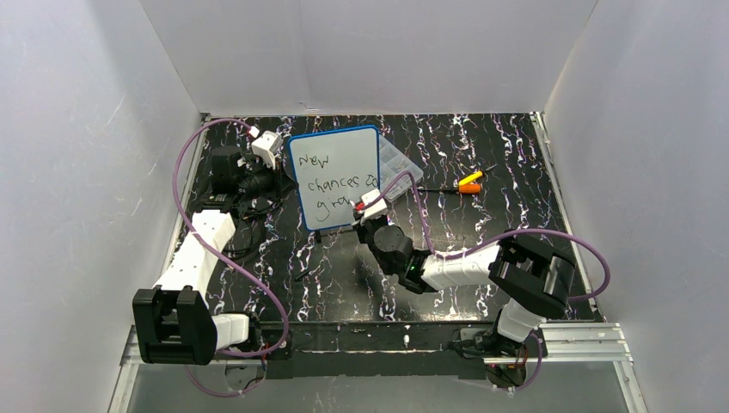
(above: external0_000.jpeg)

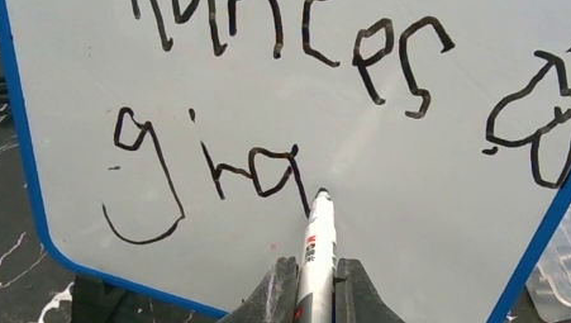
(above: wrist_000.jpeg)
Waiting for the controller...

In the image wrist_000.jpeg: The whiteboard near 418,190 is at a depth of 0.193 meters.
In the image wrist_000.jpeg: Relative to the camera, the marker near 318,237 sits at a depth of 0.161 meters.
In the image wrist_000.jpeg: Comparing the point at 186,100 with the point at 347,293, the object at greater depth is the point at 186,100.
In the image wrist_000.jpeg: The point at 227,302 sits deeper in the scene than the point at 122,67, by 0.053 meters.
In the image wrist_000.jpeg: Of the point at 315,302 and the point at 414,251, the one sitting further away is the point at 414,251.
